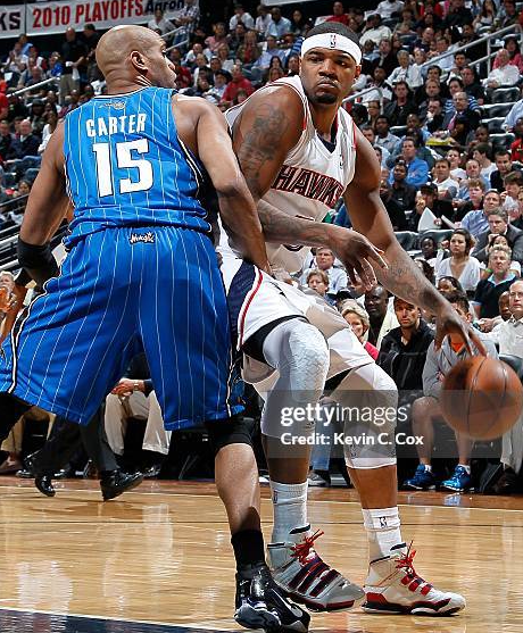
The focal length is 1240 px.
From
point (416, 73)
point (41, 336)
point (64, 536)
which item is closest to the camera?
point (41, 336)

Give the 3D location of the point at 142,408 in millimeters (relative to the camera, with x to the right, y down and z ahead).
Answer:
(-927, 719, 9649)

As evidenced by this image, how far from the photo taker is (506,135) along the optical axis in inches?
506

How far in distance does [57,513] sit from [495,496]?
2964 millimetres

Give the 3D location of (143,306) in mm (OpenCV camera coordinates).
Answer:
(-309, -27, 3243)

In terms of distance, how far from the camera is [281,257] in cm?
404

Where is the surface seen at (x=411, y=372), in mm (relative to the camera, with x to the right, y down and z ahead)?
(1052, 392, 8695)

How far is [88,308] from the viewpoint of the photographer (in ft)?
10.7

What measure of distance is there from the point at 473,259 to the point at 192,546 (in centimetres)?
528

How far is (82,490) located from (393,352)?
7.95ft

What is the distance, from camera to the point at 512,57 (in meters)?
14.2

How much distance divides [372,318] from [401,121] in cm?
544

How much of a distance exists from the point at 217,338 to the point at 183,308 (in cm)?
13

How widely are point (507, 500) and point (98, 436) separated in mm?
2631

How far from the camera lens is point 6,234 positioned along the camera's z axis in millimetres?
16363

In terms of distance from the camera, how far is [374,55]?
16191mm

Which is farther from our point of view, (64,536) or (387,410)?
(64,536)

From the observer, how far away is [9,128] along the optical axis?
19165mm

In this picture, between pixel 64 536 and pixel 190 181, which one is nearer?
pixel 190 181

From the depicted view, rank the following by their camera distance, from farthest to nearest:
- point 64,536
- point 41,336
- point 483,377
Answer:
point 64,536, point 483,377, point 41,336

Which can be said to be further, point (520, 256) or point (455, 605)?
point (520, 256)

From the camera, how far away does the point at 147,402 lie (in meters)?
9.62

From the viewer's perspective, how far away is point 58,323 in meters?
3.28
